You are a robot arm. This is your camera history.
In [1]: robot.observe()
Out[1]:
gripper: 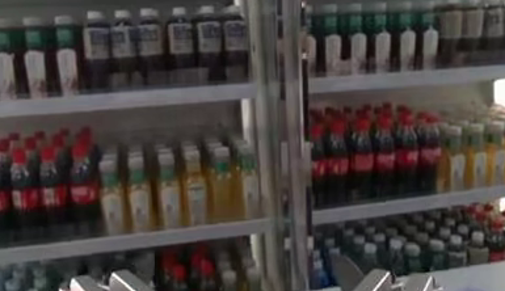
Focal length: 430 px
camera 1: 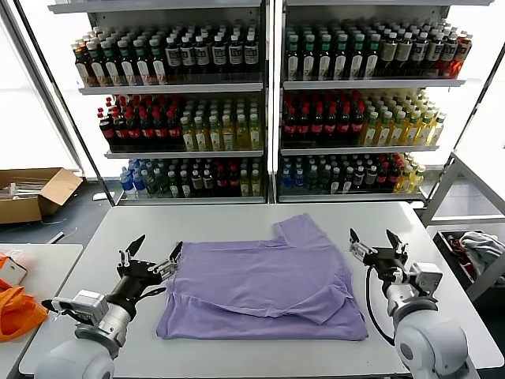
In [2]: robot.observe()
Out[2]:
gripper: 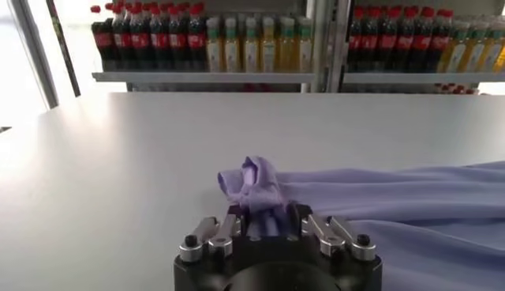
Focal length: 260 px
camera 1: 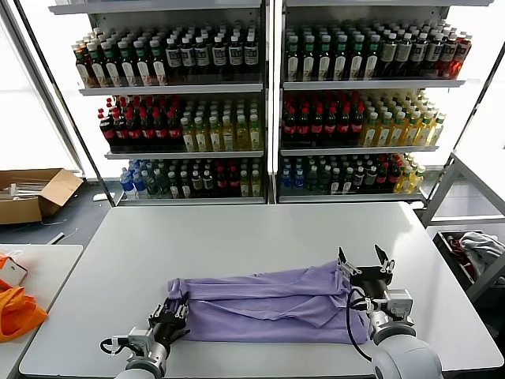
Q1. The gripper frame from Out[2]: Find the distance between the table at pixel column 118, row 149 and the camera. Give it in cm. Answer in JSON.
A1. {"result_cm": 34.2}

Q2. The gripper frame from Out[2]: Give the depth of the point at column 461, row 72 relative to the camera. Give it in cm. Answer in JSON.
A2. {"result_cm": 108.4}

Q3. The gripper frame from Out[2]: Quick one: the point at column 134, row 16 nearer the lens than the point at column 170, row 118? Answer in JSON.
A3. {"result": false}

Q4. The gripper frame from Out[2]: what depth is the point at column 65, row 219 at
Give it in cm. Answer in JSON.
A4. {"result_cm": 23.2}

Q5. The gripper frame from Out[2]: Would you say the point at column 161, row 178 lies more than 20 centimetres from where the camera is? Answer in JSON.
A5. {"result": true}

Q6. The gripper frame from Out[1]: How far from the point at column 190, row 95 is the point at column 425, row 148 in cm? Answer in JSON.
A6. {"result_cm": 69.2}

